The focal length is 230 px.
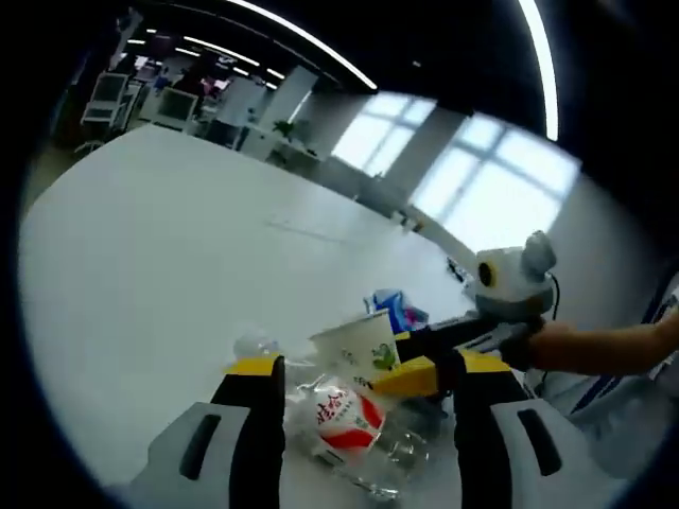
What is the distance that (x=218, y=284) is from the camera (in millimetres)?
206

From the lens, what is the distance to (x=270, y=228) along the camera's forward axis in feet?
1.266

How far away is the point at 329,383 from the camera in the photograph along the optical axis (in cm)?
13.1

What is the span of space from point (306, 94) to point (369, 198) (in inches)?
158.98

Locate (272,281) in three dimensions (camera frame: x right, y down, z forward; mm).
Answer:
(-114, 27, 272)

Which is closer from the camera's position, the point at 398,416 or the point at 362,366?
the point at 362,366

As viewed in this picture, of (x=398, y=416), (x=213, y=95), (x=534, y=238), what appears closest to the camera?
(x=534, y=238)

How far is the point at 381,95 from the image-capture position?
3.641 meters

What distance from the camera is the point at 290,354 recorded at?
0.195m

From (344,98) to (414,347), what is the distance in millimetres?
5590

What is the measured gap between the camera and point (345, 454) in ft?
0.320

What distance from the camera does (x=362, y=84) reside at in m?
3.840

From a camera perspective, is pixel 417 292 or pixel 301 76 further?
pixel 301 76

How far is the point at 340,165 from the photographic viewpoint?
2262 millimetres

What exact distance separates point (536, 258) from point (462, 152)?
3.031 m

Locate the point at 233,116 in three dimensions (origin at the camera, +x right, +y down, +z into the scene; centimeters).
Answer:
(-137.5, -155.5, 176.4)

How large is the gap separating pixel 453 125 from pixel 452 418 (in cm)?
344.2

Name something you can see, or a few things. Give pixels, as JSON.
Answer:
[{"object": "broad white tabletop", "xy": [159, 244]}]
